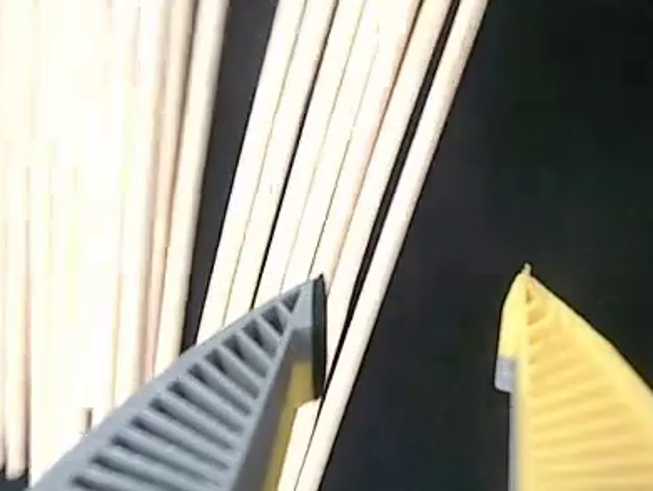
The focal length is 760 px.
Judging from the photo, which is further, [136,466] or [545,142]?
[545,142]

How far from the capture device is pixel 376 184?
0.558ft

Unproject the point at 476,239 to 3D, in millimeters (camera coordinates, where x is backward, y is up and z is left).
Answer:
(-174, 1, -35)

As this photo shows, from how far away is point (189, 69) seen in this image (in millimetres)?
172

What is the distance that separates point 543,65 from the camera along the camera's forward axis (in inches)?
6.27

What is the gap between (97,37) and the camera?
6.72 inches

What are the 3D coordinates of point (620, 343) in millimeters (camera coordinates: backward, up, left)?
(-177, -23, -69)

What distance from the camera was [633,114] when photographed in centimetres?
15.9

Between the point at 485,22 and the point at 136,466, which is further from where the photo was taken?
the point at 485,22

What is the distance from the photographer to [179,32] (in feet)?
0.551

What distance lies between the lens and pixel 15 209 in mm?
188

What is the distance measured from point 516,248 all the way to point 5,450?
145mm

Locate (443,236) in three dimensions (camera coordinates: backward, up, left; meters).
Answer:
(-0.175, 0.002, -0.027)

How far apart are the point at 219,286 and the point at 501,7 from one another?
0.303ft

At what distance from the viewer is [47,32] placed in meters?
0.173

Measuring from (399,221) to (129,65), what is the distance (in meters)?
0.071

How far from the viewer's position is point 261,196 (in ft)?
0.579

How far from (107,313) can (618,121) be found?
12.8cm

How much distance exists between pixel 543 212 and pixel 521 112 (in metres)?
0.023

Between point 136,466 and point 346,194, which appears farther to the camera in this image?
point 346,194
